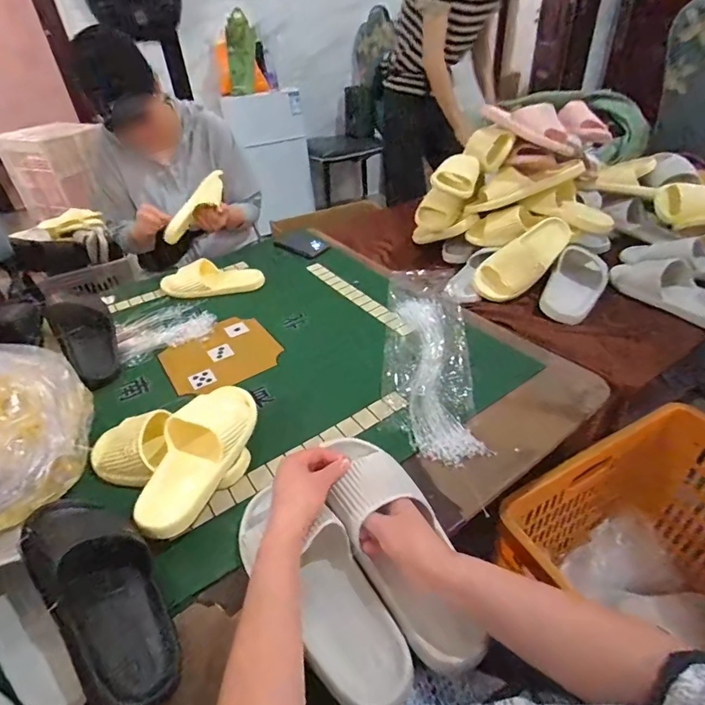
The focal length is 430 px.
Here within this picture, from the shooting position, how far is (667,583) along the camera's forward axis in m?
0.92

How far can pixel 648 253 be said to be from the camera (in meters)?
1.03

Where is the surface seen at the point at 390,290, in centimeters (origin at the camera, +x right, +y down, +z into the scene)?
(8.9, -14.3, 100.0)

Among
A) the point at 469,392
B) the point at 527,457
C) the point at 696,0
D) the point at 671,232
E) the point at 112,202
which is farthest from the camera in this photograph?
the point at 696,0

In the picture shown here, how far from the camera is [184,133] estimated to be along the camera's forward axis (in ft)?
4.12

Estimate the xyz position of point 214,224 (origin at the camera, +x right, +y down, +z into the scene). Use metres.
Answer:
(-0.384, -0.359, 1.204)

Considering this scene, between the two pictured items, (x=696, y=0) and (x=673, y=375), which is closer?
(x=673, y=375)

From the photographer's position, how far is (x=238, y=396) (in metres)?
0.68

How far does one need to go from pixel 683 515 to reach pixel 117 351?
4.081 feet

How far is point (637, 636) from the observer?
37.6cm

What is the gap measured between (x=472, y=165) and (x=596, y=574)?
3.164ft

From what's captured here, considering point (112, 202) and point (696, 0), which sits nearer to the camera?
point (112, 202)

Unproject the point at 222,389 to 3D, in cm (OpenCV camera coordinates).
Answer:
(-20.6, 5.9, 68.5)

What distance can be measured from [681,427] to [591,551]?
31.9 cm

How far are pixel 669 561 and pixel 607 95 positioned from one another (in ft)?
6.43

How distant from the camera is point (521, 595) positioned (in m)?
0.40

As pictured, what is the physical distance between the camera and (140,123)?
4.008ft

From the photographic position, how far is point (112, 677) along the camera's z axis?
403 mm

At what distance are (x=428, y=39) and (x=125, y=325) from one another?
135.6cm

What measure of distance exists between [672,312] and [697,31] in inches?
58.01

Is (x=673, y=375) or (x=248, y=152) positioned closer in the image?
(x=673, y=375)

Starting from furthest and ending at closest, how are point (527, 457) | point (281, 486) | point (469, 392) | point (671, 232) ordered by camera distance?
point (671, 232)
point (469, 392)
point (527, 457)
point (281, 486)

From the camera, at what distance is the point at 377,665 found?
0.42m
